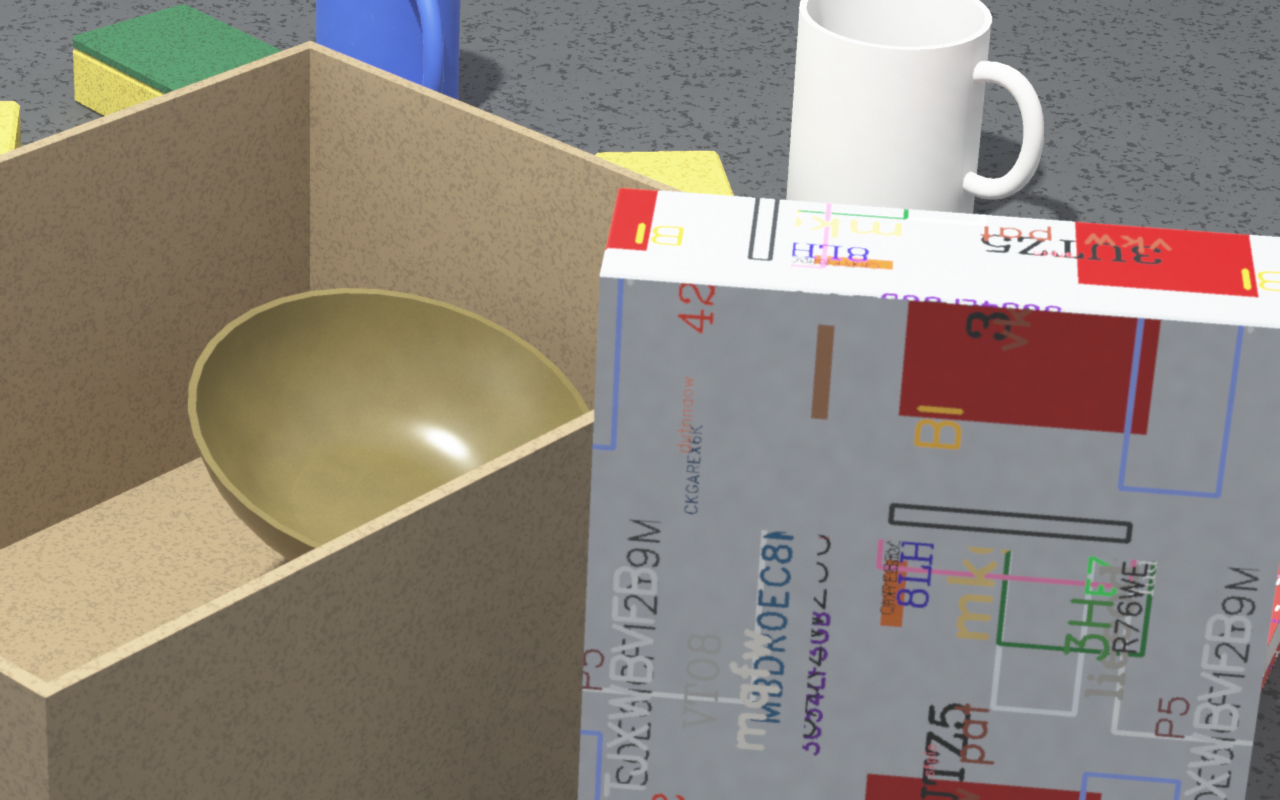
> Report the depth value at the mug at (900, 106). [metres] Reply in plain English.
The distance from the camera to the mug at (900, 106) comes out to 1.69 metres.
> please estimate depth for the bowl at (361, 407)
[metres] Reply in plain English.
The bowl at (361, 407) has a depth from the camera of 1.40 metres.
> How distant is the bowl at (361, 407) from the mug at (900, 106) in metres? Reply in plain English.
Taking depth into account, the mug at (900, 106) and the bowl at (361, 407) are 0.40 metres apart.
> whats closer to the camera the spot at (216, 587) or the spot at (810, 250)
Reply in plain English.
In this photo, of the spot at (216, 587) and the spot at (810, 250), the one closer to the camera is the spot at (810, 250).
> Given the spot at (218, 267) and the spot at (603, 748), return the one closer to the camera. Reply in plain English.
Of the two, the spot at (218, 267) and the spot at (603, 748), the one nearest the camera is the spot at (603, 748).
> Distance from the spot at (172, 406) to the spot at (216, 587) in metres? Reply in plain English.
Going straight from the spot at (216, 587) to the spot at (172, 406) covers 0.10 metres.
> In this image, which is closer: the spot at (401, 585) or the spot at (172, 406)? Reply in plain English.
Between the spot at (172, 406) and the spot at (401, 585), the nearer to the camera turns out to be the spot at (401, 585).
